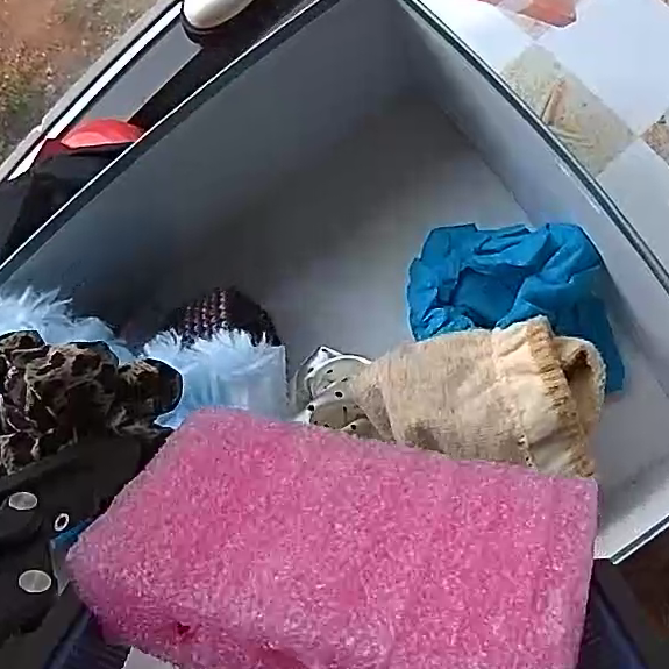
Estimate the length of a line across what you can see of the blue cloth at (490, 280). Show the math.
Actual size ≈ 8.2 cm
Opposite edges: (413, 259), (610, 314)
Size in pixels = √((610 − 413)² + (314 − 259)²) = 205 px
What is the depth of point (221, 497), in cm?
10.6
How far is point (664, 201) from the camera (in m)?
0.28
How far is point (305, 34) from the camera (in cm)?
23.3
